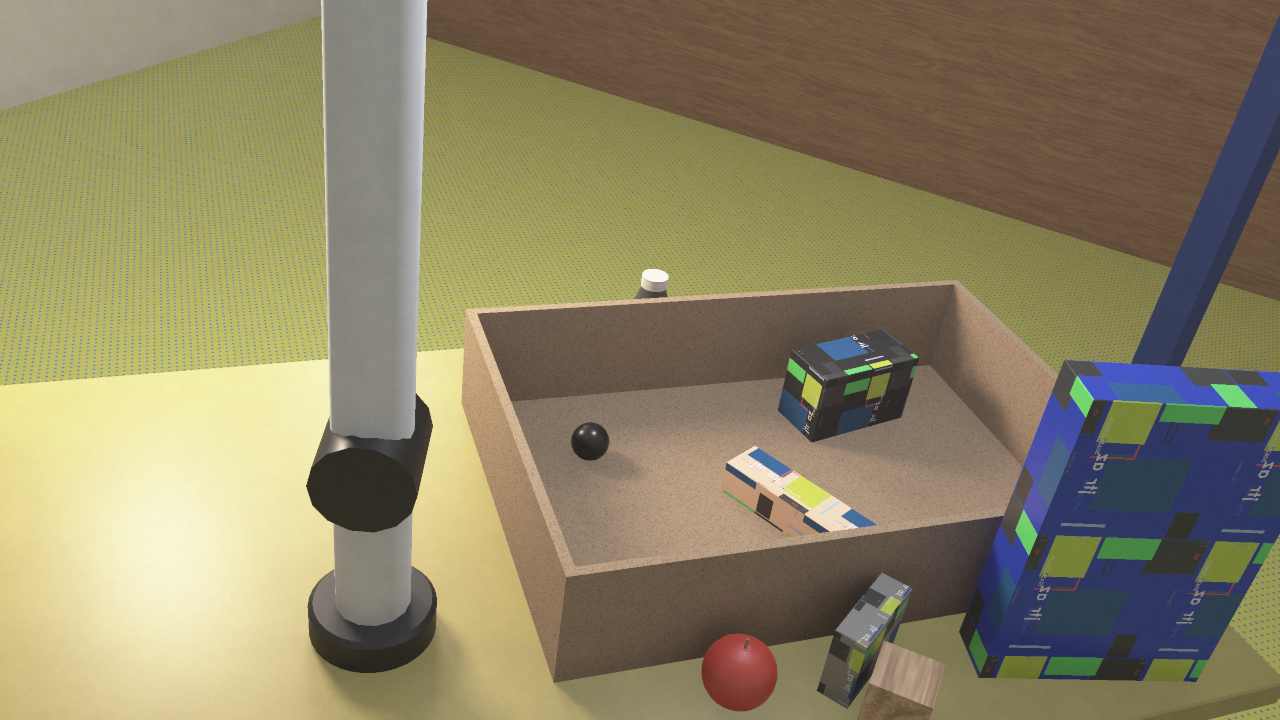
d(the cube @ (901, 686), point (616, 288)) (cm) = 252.7
d(point (698, 525), the box @ (863, 639)) (cm) = 24.5
d(point (582, 542), point (579, 215)) (cm) = 275.3
d(point (21, 229), point (2, 156)) (cm) = 51.5
